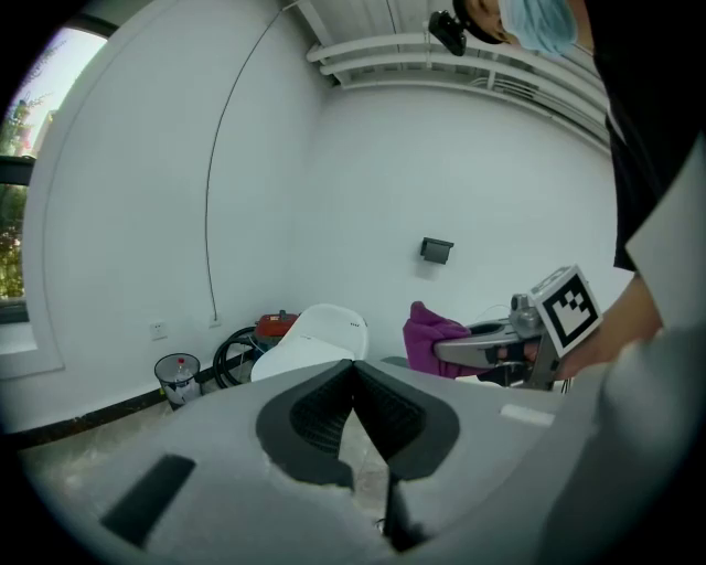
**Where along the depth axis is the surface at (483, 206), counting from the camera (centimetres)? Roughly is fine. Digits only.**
87

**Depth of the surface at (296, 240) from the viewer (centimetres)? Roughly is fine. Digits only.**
129

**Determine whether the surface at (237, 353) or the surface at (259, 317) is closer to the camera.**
surface at (237, 353)

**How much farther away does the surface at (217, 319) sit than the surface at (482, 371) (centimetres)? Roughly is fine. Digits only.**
68

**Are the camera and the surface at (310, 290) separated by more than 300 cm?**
no

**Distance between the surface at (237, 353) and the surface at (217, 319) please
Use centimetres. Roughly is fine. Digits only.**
32

